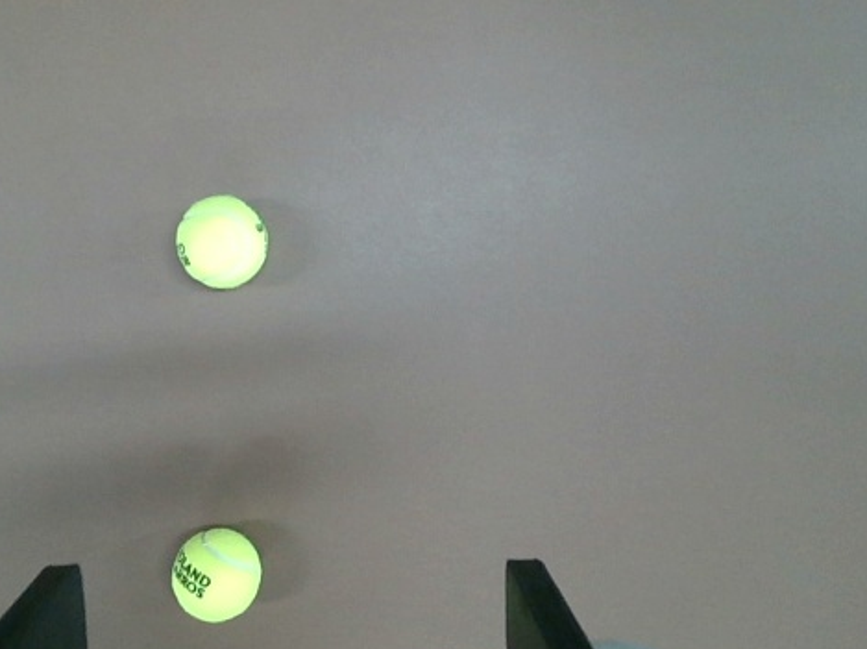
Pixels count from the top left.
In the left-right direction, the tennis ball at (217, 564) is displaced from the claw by 8 cm to the left.
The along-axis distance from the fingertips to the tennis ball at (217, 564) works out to 34 cm.
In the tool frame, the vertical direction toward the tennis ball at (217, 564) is down.
